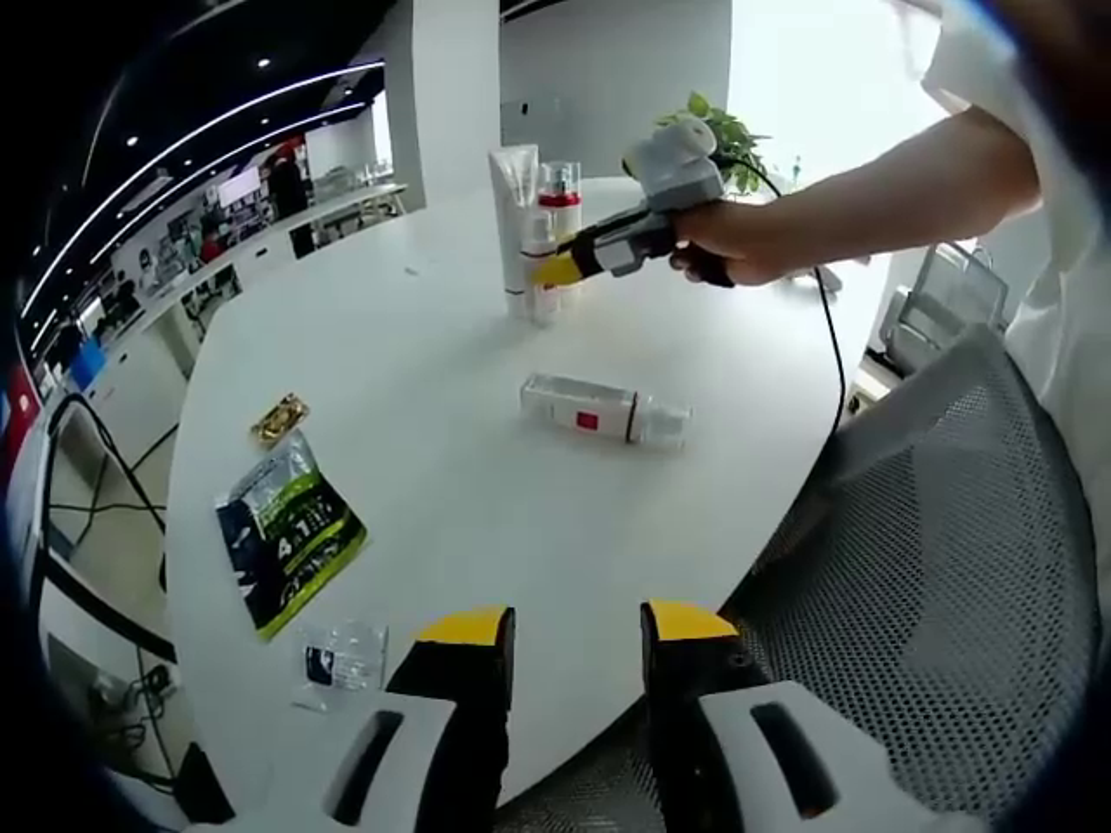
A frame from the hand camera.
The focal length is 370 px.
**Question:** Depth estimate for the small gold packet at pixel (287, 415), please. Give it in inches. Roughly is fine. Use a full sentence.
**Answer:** The camera is separated from the small gold packet at pixel (287, 415) by 11 in.

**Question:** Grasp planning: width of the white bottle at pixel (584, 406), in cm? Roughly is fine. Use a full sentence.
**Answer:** Edge to edge, the white bottle at pixel (584, 406) spans 3 cm.

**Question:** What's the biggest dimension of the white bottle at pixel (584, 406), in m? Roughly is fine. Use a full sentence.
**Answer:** Tip to tip, the white bottle at pixel (584, 406) measures about 0.12 m.

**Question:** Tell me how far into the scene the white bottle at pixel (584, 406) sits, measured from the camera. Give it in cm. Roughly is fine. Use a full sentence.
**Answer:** Looking through the camera, the white bottle at pixel (584, 406) is about 26 cm away.

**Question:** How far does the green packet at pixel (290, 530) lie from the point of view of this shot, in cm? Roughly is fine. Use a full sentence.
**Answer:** The range from the camera to the green packet at pixel (290, 530) is 20 cm.

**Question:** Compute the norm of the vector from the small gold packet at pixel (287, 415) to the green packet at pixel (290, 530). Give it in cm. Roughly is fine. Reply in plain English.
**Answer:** Straight-line distance, the small gold packet at pixel (287, 415) to the green packet at pixel (290, 530): 14 cm.

